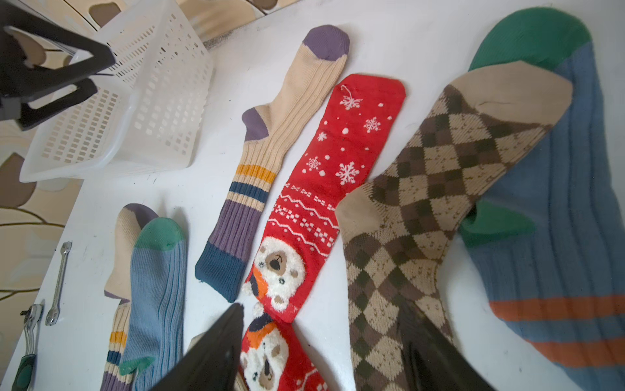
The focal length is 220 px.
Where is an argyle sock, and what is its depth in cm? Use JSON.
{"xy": [440, 162], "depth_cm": 17.3}
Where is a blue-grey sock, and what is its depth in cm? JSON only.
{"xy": [558, 203], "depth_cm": 13.6}
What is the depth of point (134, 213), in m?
0.33
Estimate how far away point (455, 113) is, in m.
0.17
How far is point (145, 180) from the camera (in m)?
0.39
